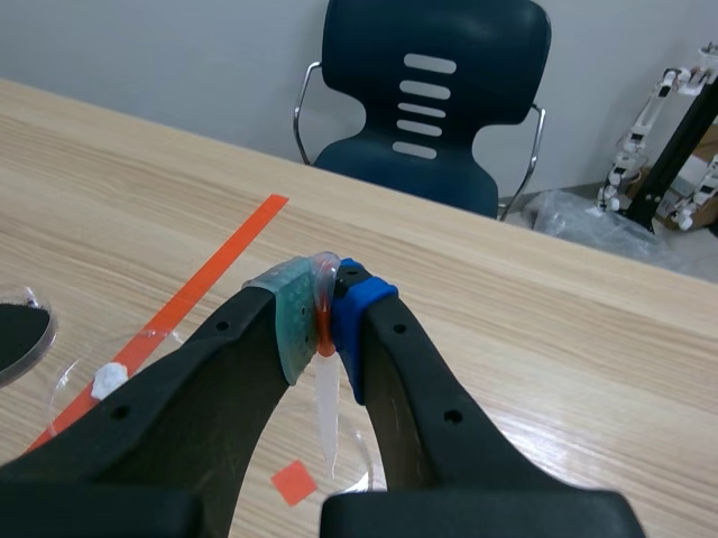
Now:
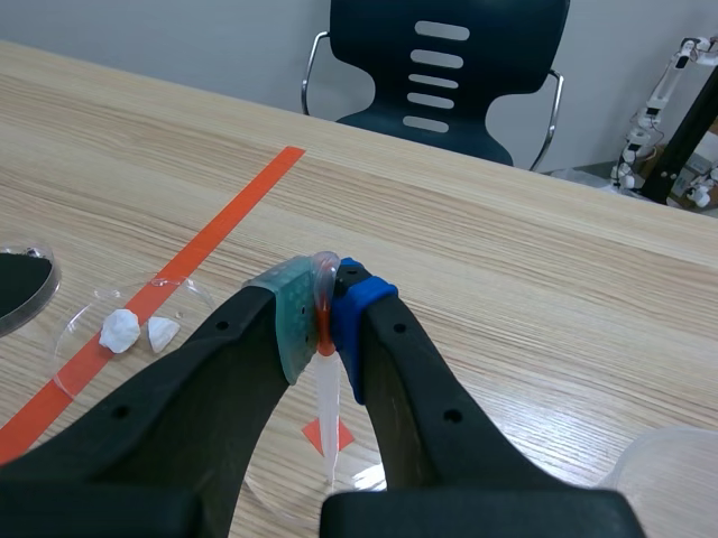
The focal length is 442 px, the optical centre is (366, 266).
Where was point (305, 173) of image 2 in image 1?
[287, 222]
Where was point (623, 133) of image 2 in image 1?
[609, 156]
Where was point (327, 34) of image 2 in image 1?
[319, 64]
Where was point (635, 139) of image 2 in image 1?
[620, 163]
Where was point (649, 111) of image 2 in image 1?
[633, 137]
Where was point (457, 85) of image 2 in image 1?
[444, 115]
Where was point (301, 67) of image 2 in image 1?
[293, 95]
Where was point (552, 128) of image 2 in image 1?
[534, 159]
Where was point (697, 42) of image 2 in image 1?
[678, 72]
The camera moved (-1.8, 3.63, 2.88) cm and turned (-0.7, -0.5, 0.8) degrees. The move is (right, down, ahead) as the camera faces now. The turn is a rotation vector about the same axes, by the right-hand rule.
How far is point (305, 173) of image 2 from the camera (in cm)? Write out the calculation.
Match in image 1: (287, 222)
Lens distortion: small
With the camera's turn undone = (287, 222) rotated by (0.7, 0.5, -0.8) degrees = (290, 218)
Shift in y = 218 - 173 = 45 px
Pixels from centre = 218 - 266 = -48 px
Depth = (focal length * move down - pixels from centre * move ahead) / shift = (442 * 3.63 - (-48) * 2.88) / 45 = (1604.46 - (-138.24)) / 45 = 1742.7 / 45 = 38.7 cm
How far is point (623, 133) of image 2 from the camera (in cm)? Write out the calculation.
Match in image 1: (609, 156)
Lens distortion: small
With the camera's turn undone = (609, 156) rotated by (0.7, 0.5, -0.8) degrees = (613, 146)
Shift in y = 146 - 133 = 13 px
Pixels from centre = 146 - 266 = -120 px
Depth = (focal length * move down - pixels from centre * move ahead) / shift = (442 * 3.63 - (-120) * 2.88) / 13 = (1604.46 - (-345.6)) / 13 = 1950.06 / 13 = 150.0 cm
